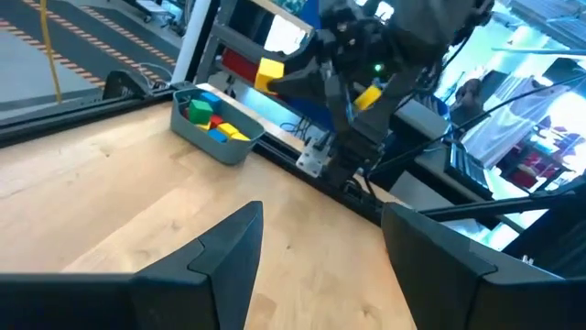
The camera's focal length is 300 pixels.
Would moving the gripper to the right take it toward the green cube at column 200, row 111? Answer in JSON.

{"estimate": false}

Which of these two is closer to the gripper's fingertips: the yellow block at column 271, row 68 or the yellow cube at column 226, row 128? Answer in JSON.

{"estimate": "yellow block"}

